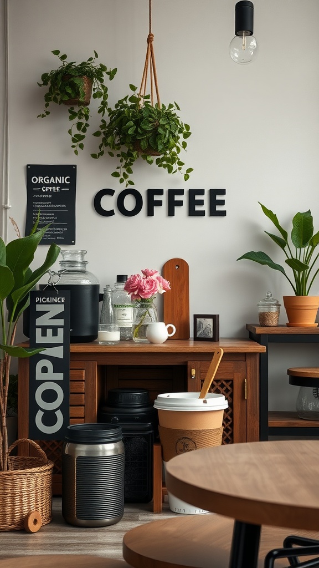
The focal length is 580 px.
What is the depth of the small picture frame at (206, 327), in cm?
334.4
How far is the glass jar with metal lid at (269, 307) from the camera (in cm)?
337.3
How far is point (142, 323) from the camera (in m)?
3.348
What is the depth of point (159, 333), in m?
3.225
